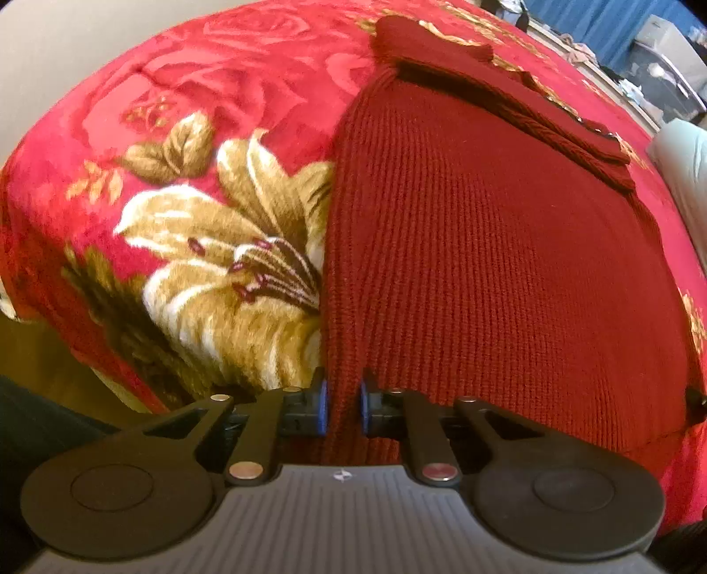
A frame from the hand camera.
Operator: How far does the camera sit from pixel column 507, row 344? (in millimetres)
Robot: 180 mm from the camera.
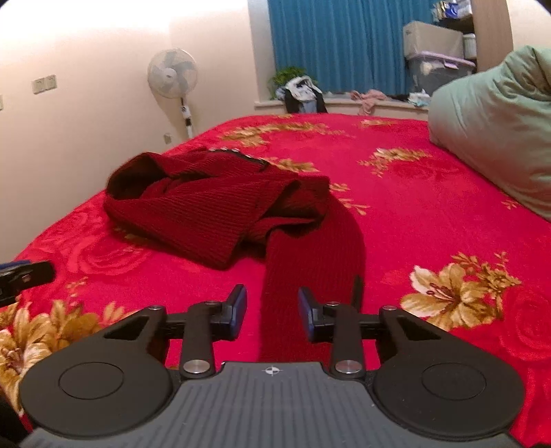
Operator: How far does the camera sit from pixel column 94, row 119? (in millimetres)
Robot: 1313 mm from the camera.
